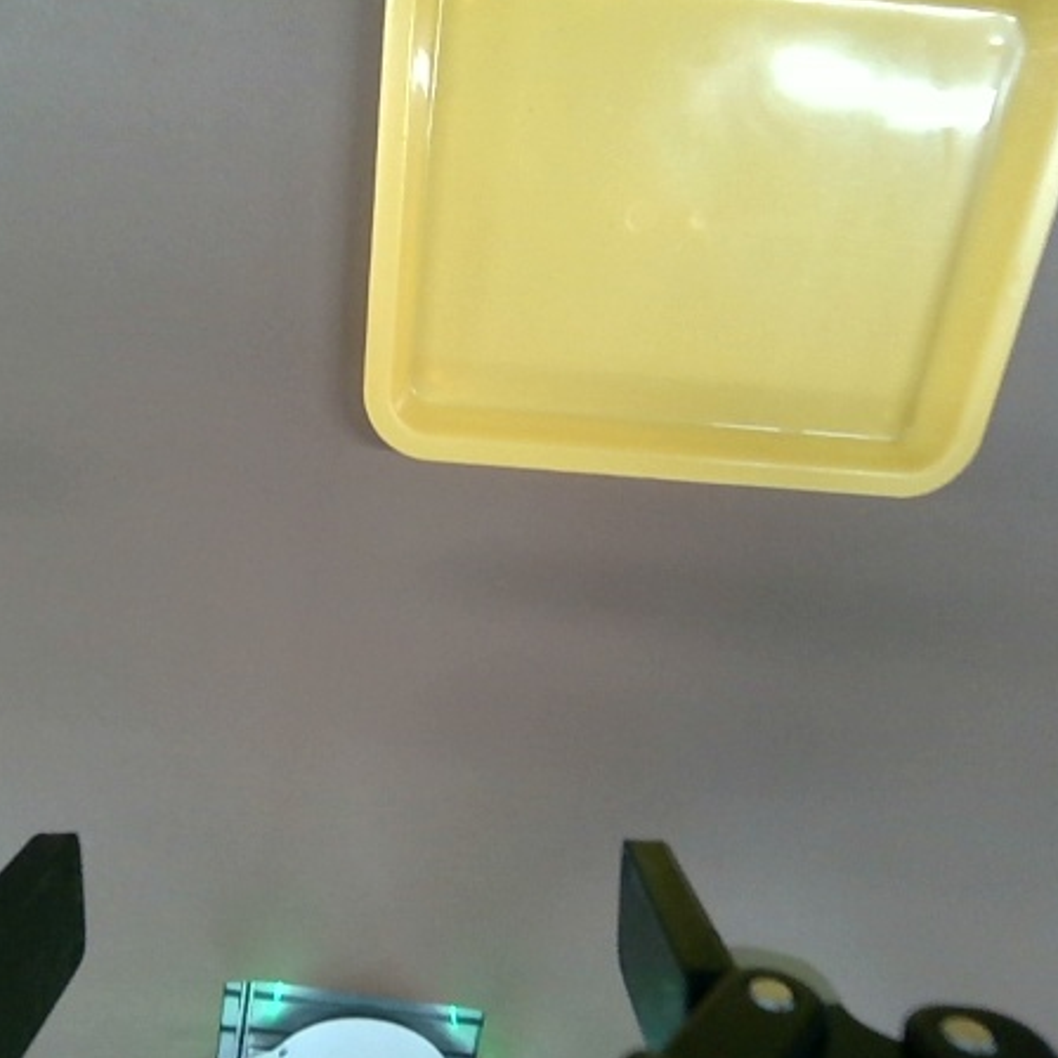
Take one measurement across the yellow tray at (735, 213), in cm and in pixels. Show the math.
Real size ≈ 33.4 cm
Opposite edges: (376, 191), (1050, 229)
Apparent size = √((1050 - 376)² + (229 - 191)²) = 675 px
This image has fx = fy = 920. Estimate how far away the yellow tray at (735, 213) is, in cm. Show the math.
Depth = focal length × real size / apparent size = 920 × 33.4 / 675 = 45.5 cm
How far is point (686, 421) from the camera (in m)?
0.514
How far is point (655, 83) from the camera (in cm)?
45.0
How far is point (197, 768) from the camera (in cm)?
60.4
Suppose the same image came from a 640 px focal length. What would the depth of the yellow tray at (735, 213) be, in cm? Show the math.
Depth = focal length × real size / apparent size = 640 × 33.4 / 675 = 31.7 cm
